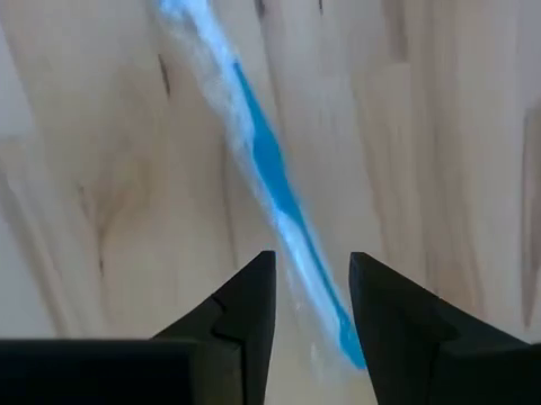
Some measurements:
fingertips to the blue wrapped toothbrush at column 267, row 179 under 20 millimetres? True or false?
false
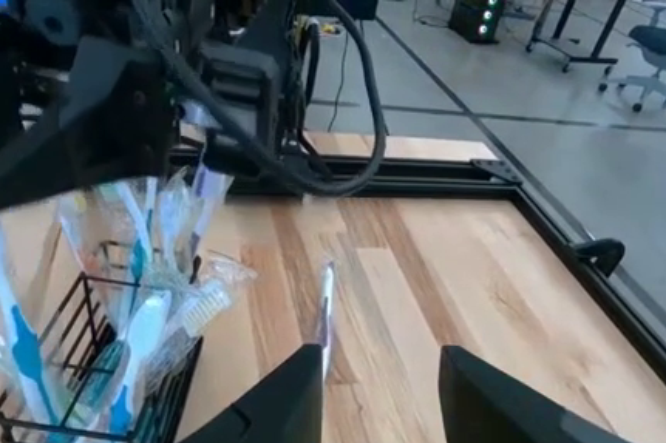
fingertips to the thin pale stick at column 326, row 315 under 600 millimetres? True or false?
true
